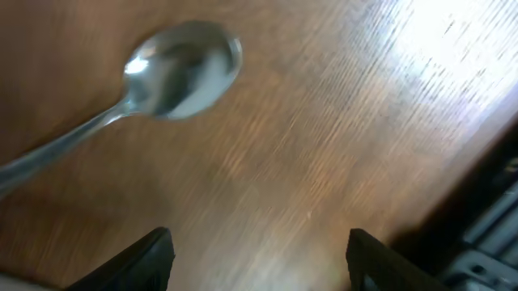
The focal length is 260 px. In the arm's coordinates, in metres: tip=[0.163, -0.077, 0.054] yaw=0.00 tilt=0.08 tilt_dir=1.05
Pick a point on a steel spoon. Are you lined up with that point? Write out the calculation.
Steel spoon: pixel (182, 67)
Going straight down, the gripper lands at: (252, 165)
Gap right in the picture ≈ -0.036 m
Gap up in the picture ≈ 0.055 m
Picture right, in the arm's axes = (cos(yaw), sin(yaw)) = (cos(0.00), sin(0.00)) = (1.000, 0.000)
Picture up, in the arm's axes = (-sin(yaw), cos(yaw)) = (0.000, 1.000)
Move = gap right · picture right + gap up · picture up = -0.036 · (1.000, 0.000) + 0.055 · (0.000, 1.000) = (-0.036, 0.055) m
Target = tip + move = (0.163, -0.077) + (-0.036, 0.055) = (0.127, -0.022) m
Length of the move = √((-0.036)² + 0.055²) = 0.066 m
Lined up (within 0.02 m)? 0.066 ≥ 0.02, so no
